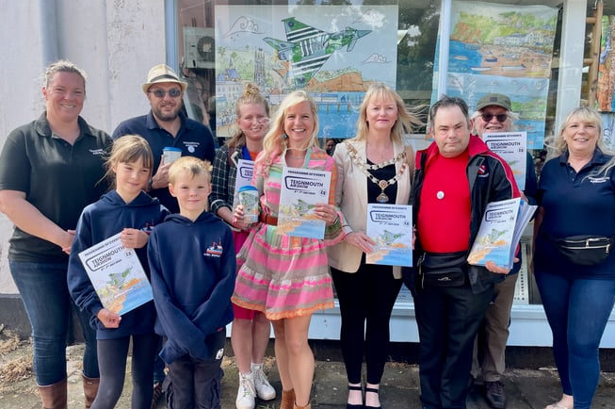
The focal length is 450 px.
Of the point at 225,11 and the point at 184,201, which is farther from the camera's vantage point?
the point at 225,11

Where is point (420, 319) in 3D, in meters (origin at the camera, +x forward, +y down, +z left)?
(2.79, 0.71, -0.70)

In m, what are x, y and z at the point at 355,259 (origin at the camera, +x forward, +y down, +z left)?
(2.69, 0.33, -0.29)

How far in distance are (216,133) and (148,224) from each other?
1.87m

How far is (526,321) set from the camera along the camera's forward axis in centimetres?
376

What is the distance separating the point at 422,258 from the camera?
2.63 meters

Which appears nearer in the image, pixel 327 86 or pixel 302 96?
pixel 302 96

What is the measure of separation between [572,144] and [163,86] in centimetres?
256

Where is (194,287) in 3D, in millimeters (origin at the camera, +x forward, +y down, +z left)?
(2190, 408, 553)

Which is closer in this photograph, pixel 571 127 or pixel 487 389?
pixel 571 127

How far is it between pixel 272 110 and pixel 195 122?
1111mm

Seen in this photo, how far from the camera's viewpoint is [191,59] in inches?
156

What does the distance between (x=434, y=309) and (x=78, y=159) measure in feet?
7.41

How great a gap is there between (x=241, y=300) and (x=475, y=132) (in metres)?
1.90

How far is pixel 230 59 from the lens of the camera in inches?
157

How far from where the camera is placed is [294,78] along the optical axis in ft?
13.2

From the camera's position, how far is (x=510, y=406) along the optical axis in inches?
126

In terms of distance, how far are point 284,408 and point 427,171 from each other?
1.69 m

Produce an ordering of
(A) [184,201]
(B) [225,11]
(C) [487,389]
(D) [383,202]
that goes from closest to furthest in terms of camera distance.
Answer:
(A) [184,201], (D) [383,202], (C) [487,389], (B) [225,11]

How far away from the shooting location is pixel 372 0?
3.91 metres

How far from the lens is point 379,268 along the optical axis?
2.71m

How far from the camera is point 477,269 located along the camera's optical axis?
248 cm

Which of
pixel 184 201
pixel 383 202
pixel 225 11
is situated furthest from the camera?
pixel 225 11
